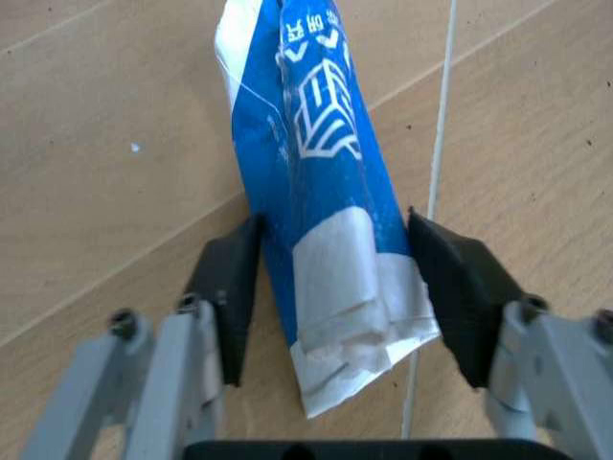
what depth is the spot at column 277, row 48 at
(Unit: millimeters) 127 millimeters
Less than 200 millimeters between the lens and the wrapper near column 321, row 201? yes
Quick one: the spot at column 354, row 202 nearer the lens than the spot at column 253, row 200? yes
